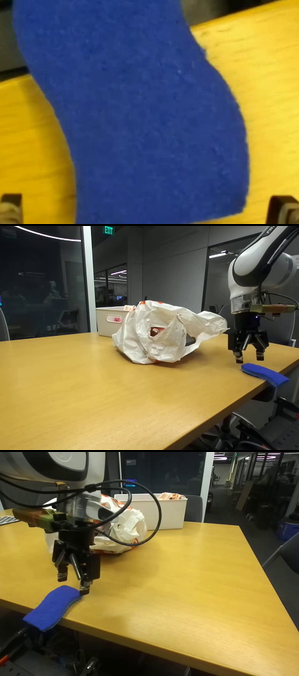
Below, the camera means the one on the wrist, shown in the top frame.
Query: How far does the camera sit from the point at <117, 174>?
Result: About 167 mm.
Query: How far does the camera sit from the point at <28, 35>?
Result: About 174 mm.
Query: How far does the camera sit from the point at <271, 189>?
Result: About 202 mm.
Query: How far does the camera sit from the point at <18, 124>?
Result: About 182 mm.
